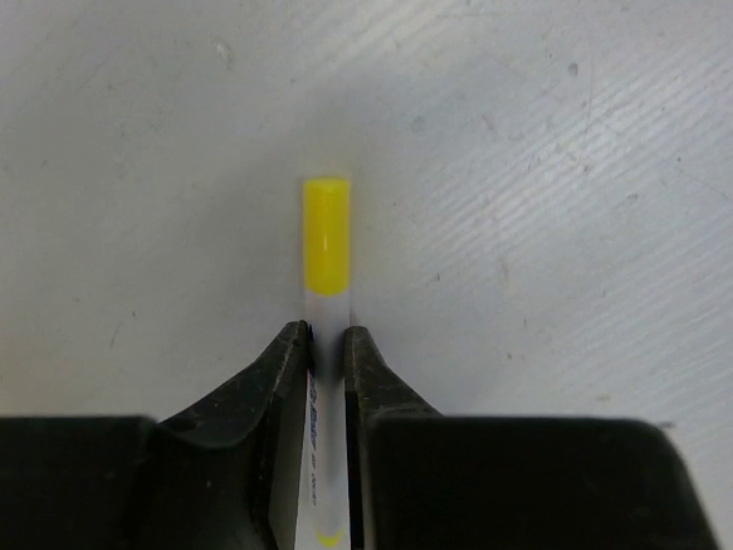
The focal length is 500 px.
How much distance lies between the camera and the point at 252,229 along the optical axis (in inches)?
5.62

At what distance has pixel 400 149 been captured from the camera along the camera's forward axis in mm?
134

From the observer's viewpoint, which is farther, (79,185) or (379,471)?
(79,185)

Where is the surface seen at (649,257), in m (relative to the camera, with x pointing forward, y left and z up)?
(0.143, -0.081, 0.005)

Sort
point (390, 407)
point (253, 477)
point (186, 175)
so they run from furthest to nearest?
point (186, 175), point (390, 407), point (253, 477)

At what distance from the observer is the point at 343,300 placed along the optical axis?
0.476 ft

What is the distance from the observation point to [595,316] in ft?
0.49

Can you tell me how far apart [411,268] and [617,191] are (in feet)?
0.20

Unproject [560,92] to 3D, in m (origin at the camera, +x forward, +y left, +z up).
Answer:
(0.129, -0.050, 0.047)

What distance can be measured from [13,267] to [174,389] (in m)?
0.06

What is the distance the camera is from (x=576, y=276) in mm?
145

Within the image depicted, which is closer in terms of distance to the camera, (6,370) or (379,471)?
(379,471)

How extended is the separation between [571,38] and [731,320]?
0.312ft

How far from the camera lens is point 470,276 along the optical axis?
0.15 metres

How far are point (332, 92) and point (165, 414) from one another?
4.64 inches

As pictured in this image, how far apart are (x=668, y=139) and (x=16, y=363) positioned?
209 millimetres

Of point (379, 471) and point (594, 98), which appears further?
point (594, 98)

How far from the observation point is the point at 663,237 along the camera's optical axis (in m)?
0.14

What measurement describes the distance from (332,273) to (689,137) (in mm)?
101

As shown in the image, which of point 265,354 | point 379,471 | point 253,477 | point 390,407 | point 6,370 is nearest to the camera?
point 379,471

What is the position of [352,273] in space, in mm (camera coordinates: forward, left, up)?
(146, 4, 0)

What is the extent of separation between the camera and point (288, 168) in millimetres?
137

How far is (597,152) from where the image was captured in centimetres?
13.4
